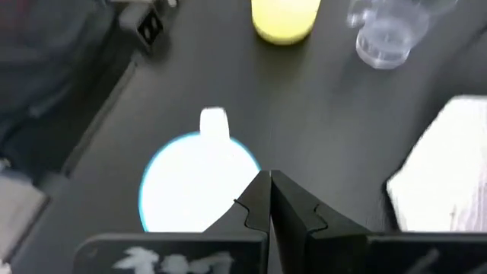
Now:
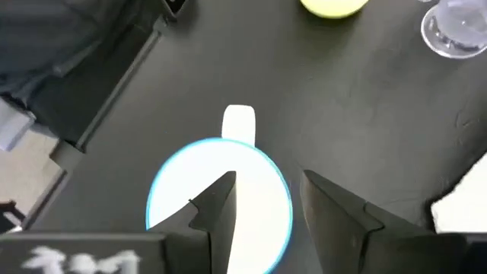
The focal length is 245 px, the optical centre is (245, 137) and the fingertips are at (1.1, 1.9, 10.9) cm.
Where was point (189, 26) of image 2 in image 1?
[164, 56]
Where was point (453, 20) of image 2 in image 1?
[378, 36]
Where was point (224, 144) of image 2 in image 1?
[202, 140]
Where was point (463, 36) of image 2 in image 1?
[389, 47]
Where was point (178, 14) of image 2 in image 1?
[153, 46]
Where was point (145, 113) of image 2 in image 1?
[127, 136]
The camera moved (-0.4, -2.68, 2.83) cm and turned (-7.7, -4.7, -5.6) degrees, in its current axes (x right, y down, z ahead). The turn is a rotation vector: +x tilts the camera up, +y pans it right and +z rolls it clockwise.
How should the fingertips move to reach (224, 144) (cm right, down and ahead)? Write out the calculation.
Match in image 1: (202, 140)
Lens distortion: small
With the camera's turn undone = (202, 140) rotated by (7.7, 4.7, 5.6) degrees = (224, 104)
Disparity in y = 104 - 144 = -40 px
Pixels from centre = 104 - 137 = -33 px
Depth = (focal length · move down - pixels from centre · move ahead) / disparity = (245 · (-2.68) - (-33) · 2.83) / (-40) = (-656.6 - (-93.39)) / (-40) = -563.21 / (-40) = 14.1 cm
Right of the camera = (x - centre x) · depth / focal length = (224 - 245) · 14.1 / 245 = -1.2 cm
Down from the camera = (y - centre y) · depth / focal length = (144 - 137) · 14.1 / 245 = 0.4 cm
From the fingertips = (right, down, depth) - fingertips = (-1.2, 0.4, 14.1) - (1.1, 1.9, 10.9) = (-2.3, -1.5, 3.2) cm
Would the fingertips close on that exact spot? no
